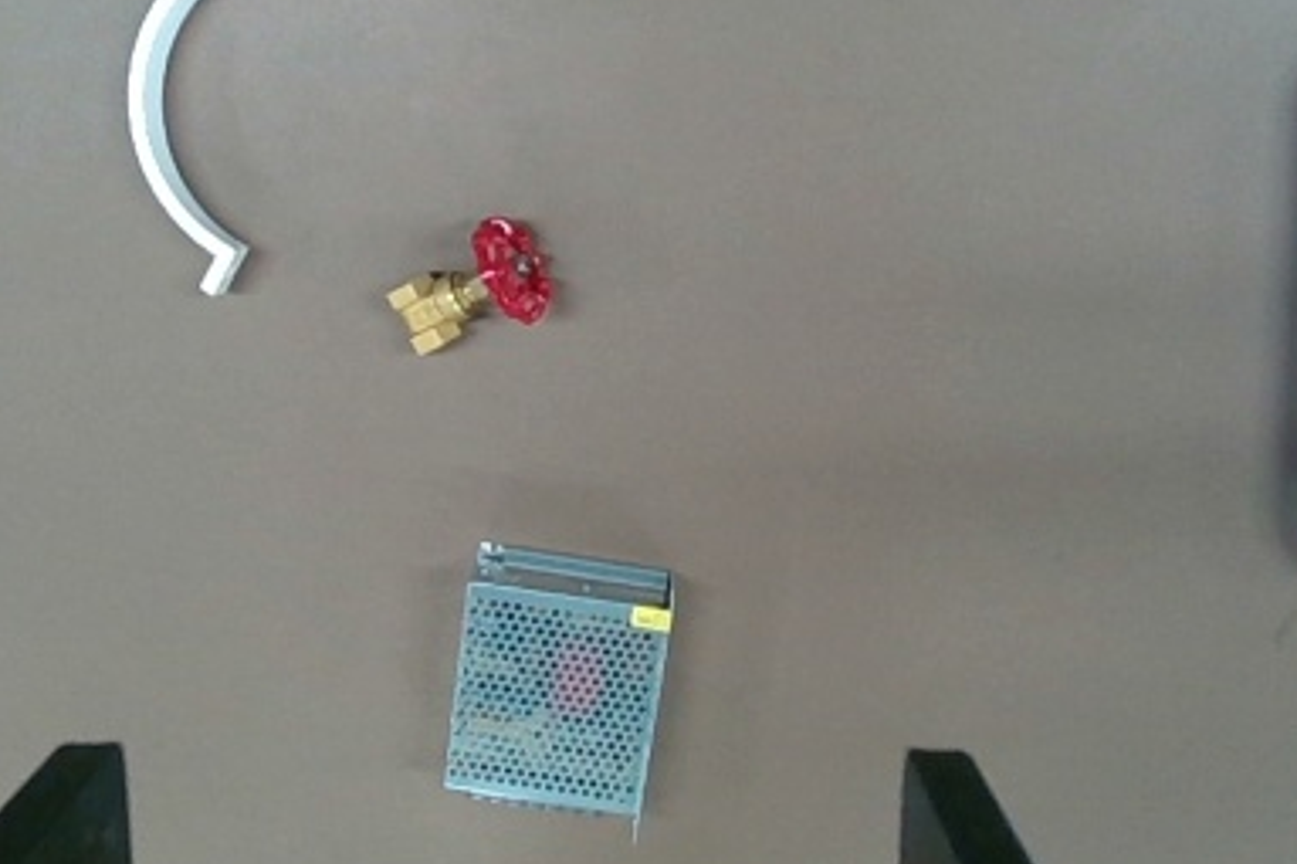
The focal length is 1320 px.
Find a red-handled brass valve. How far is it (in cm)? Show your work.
Pixel: (506, 279)
Opposite edges: (405, 324), (544, 254)
Size in the image = sqrt((544 - 405)^2 + (324 - 254)^2) = 156 px
True size: about 7.4 cm
Depth = focal length * true size / size in the image = 1320 * 7.4 / 156 = 62.6 cm
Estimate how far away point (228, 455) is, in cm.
66.1
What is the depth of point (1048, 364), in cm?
63.2
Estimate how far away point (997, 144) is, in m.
0.616
